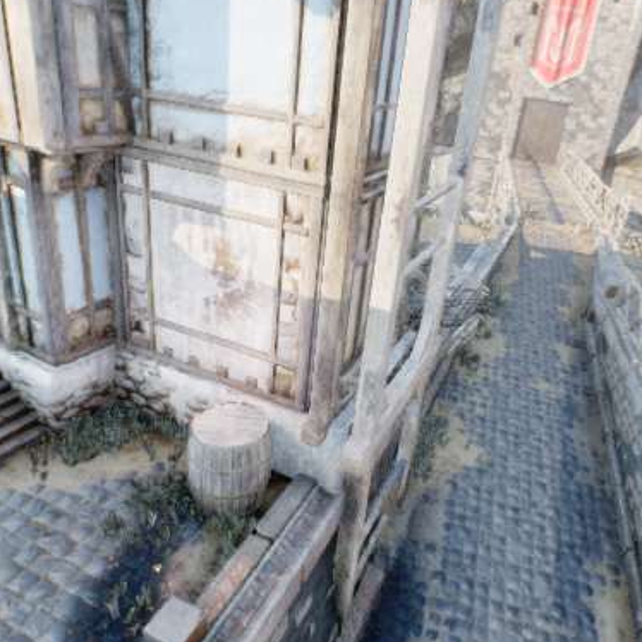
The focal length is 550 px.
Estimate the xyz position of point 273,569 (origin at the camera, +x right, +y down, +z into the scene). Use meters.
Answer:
(-0.51, 2.76, 6.25)

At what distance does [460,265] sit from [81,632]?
43.6 ft

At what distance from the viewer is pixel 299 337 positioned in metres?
6.88

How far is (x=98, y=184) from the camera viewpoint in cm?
741

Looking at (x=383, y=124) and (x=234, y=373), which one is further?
(x=234, y=373)

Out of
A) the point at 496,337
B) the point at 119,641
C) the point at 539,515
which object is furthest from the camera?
the point at 496,337

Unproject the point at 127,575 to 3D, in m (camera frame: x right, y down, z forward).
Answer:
(-2.04, 2.71, 6.08)

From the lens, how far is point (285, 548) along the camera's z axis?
6495mm

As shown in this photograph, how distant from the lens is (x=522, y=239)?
20.1m

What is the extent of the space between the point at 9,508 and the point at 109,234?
3.62 metres

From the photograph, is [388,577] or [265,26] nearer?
[265,26]

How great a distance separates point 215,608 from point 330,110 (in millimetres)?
5162

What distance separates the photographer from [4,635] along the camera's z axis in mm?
5432

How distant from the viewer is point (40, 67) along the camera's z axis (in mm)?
5730

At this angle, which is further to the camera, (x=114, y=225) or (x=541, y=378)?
(x=541, y=378)

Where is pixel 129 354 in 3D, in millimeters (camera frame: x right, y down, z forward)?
(-2776, 476, 8241)

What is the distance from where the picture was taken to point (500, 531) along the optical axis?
1019cm

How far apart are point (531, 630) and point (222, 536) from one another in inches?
221

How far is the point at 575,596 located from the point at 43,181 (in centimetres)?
1024

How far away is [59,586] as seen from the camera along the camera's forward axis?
19.4ft

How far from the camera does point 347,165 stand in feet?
18.3

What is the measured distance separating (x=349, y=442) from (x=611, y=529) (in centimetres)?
679

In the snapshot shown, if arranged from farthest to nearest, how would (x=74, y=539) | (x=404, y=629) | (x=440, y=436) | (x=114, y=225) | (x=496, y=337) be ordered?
(x=496, y=337) > (x=440, y=436) > (x=404, y=629) > (x=114, y=225) > (x=74, y=539)
